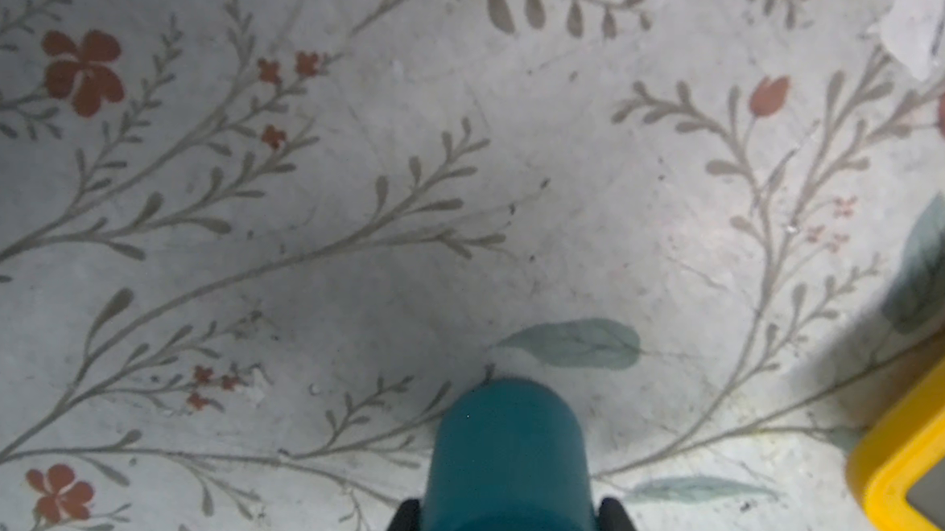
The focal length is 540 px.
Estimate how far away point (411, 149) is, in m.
0.092
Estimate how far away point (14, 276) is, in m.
0.102
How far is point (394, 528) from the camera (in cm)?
8.4
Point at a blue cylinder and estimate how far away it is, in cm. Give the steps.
Position in the image: (509, 528)
Edge pixels: (421, 514), (593, 514)
Apparent size = 593 - 421 = 172 px
Actual size ≈ 2.6 cm
Distance from the camera = focal length × actual size / apparent size = 540 × 2.6 / 172 = 8.2 cm
